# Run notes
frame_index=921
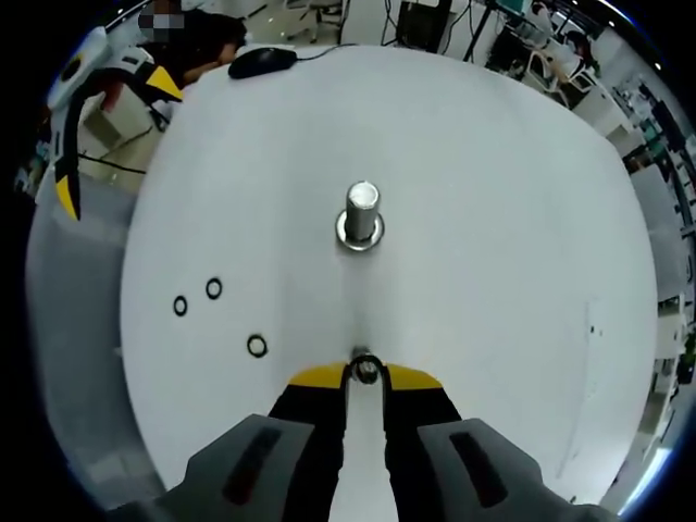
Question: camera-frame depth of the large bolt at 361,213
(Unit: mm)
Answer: 121 mm

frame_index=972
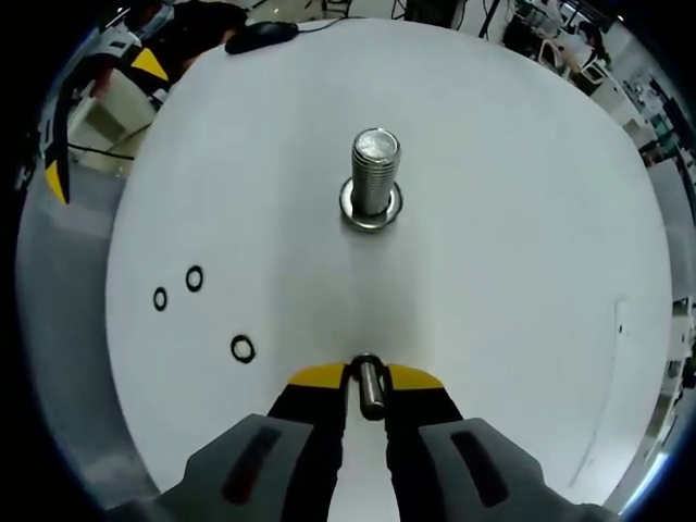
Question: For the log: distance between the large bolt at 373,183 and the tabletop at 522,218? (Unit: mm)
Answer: 132 mm

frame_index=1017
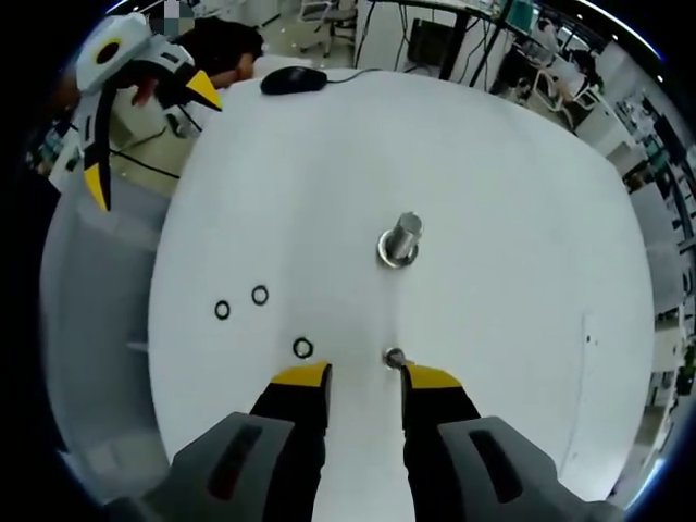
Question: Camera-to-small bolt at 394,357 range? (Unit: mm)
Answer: 179 mm

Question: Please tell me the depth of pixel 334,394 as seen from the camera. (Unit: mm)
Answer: 176 mm

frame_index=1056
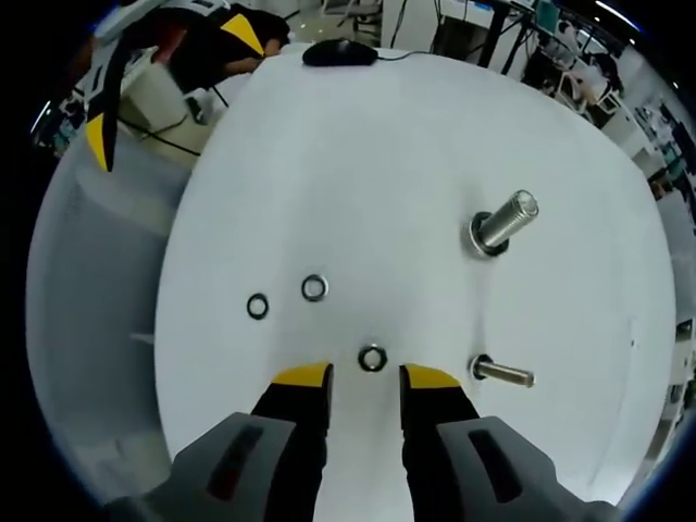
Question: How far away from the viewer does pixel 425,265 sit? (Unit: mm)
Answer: 157 mm

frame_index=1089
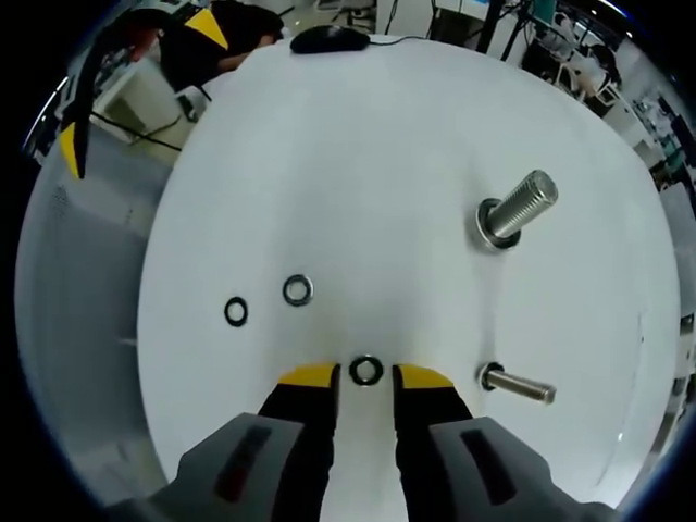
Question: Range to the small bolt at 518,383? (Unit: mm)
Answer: 84 mm

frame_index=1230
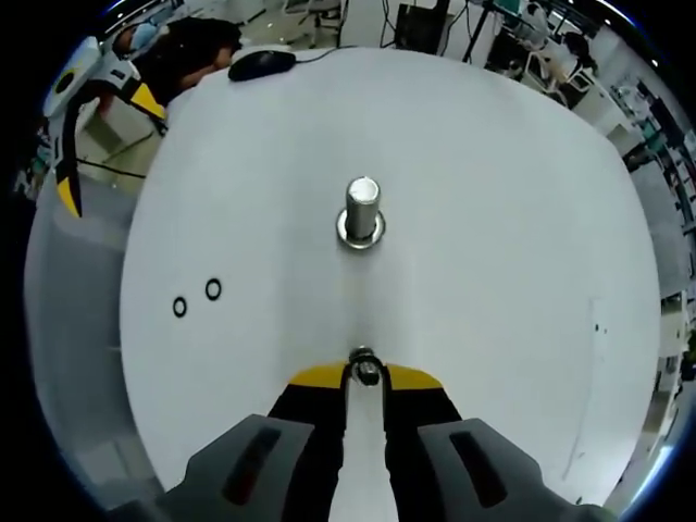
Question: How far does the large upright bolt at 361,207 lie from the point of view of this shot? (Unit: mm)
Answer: 117 mm

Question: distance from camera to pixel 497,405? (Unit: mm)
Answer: 147 mm

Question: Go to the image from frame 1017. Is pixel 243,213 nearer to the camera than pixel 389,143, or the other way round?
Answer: pixel 243,213

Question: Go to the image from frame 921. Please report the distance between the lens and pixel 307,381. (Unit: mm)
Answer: 83 mm

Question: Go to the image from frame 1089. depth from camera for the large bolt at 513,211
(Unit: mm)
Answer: 96 mm

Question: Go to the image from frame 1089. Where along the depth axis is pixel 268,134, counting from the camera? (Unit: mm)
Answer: 166 mm

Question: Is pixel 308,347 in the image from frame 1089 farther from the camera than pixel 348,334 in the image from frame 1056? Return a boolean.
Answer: false

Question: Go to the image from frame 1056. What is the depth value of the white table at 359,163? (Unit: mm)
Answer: 182 mm

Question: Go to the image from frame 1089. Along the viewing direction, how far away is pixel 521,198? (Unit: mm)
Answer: 87 mm

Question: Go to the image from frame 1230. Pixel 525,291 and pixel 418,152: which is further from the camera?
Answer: pixel 418,152

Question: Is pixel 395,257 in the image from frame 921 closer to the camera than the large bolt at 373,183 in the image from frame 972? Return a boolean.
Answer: false

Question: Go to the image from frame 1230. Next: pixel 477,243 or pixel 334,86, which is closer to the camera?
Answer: pixel 477,243

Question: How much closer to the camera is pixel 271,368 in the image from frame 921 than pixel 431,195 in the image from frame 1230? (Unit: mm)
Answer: 35 mm

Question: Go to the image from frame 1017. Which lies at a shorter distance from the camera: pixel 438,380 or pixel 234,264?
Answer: pixel 438,380

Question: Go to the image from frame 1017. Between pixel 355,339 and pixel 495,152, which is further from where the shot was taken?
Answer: pixel 495,152

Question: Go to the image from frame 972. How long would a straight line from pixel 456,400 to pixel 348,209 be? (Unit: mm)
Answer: 137 mm

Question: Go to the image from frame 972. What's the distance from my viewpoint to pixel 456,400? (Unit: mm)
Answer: 121 mm

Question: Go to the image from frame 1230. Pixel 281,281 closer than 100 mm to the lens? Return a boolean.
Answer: false

